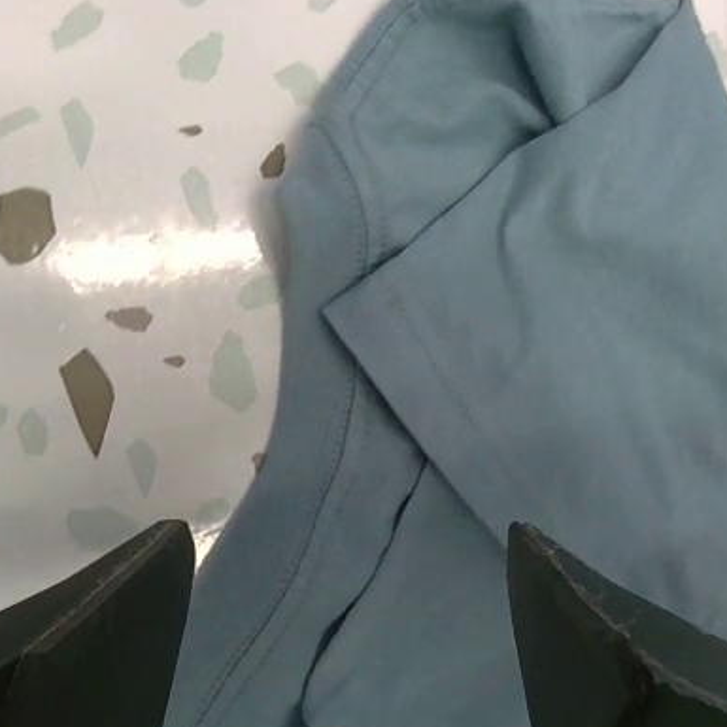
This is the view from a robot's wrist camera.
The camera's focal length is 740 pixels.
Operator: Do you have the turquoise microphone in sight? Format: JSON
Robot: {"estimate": false}
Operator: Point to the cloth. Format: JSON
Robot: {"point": [565, 333]}
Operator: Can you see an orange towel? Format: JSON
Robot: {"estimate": false}
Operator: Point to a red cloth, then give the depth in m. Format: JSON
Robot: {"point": null, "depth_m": null}
